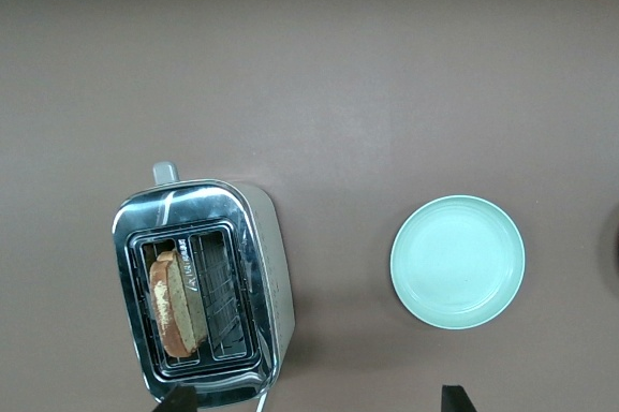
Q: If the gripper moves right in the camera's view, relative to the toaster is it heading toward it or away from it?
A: away from it
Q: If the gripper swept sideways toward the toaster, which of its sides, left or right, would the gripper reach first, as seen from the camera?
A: right
